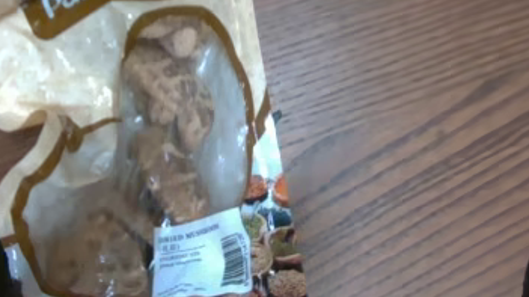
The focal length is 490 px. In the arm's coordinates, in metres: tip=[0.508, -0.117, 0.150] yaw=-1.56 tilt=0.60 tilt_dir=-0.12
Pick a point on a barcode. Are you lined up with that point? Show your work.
Barcode: pixel (232, 249)
Spot straight below the gripper: (230, 207)
Error right in the picture: about 0.002 m
Error up in the picture: about -0.018 m
Picture right, in the arm's axes = (cos(yaw), sin(yaw)) = (cos(-1.56), sin(-1.56)) = (0.011, -1.000)
Picture up, in the arm's axes = (-sin(yaw), cos(yaw)) = (1.000, 0.011)
Move = error right * picture right + error up * picture up = 0.002 * (0.011, -1.000) + (-0.018) * (1.000, 0.011) = (-0.018, -0.002) m
New position = tip + move = (0.508, -0.117) + (-0.018, -0.002) = (0.490, -0.119) m
Distance to move = sqrt((-0.018)^2 + (-0.002)^2) = 0.018 m
Lined up (within 0.02 m)? 0.018 < 0.02, so yes
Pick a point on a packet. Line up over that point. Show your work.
Packet: pixel (85, 33)
Spot straight below the gripper: (230, 207)
Error right in the picture: about -0.066 m
Error up in the picture: about 0.076 m
Picture right, in the arm's axes = (cos(yaw), sin(yaw)) = (cos(-1.56), sin(-1.56)) = (0.011, -1.000)
Picture up, in the arm's axes = (-sin(yaw), cos(yaw)) = (1.000, 0.011)
Move = error right * picture right + error up * picture up = -0.066 * (0.011, -1.000) + 0.076 * (1.000, 0.011) = (0.075, 0.067) m
New position = tip + move = (0.508, -0.117) + (0.075, 0.067) = (0.583, -0.050) m
Distance to move = sqrt(0.075^2 + 0.067^2) = 0.101 m
Lined up before moving (within 0.02 m)? 0.101 >= 0.02, so no
